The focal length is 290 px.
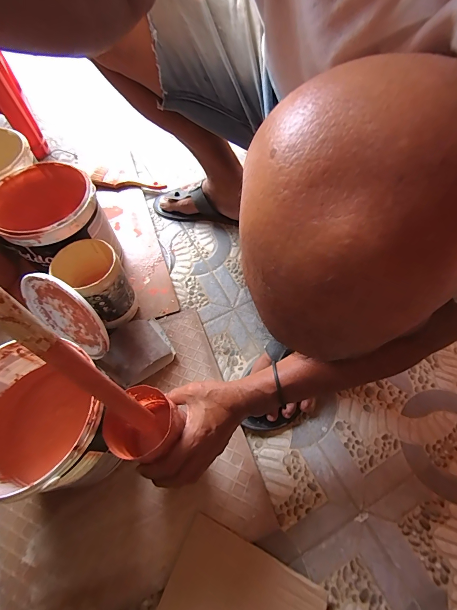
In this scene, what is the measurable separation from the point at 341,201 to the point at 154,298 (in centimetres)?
56.2

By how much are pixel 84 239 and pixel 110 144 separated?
525 millimetres

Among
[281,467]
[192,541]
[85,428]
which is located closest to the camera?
[85,428]

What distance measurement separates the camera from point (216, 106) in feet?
1.538

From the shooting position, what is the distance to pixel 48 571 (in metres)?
0.404

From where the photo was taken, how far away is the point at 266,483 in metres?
0.464

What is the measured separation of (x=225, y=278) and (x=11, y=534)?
0.550 meters

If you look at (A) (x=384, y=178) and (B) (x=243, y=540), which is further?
(B) (x=243, y=540)

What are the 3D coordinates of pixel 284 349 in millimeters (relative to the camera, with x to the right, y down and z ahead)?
(95, 75, 492)

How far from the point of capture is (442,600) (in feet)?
1.297

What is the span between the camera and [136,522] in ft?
1.425

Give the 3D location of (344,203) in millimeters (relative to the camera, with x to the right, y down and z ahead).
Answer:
(36, -32, 91)

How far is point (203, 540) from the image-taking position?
0.424 meters

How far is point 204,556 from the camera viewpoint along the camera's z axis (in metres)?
0.416

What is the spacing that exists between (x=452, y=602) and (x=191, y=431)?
16.87 inches

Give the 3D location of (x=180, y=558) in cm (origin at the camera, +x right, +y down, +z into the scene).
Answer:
(-6.8, 36.0, 41.4)

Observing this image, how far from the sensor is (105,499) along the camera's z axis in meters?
0.446

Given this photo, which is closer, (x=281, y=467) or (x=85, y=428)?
(x=85, y=428)

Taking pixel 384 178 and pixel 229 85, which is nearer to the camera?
pixel 384 178

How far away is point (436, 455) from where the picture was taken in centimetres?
48.2

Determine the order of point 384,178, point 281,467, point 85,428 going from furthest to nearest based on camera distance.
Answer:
point 281,467, point 85,428, point 384,178

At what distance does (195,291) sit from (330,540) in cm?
48.5

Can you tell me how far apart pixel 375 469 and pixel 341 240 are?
518 millimetres
